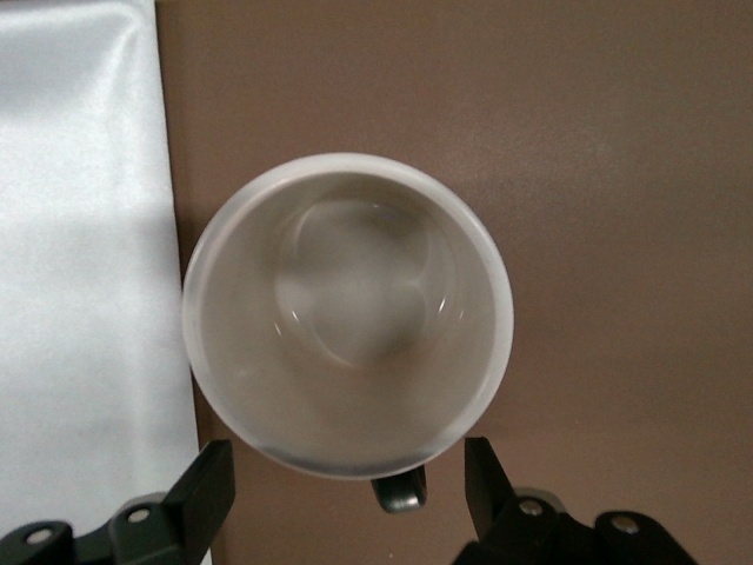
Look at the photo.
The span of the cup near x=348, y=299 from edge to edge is ninety-four millimetres.
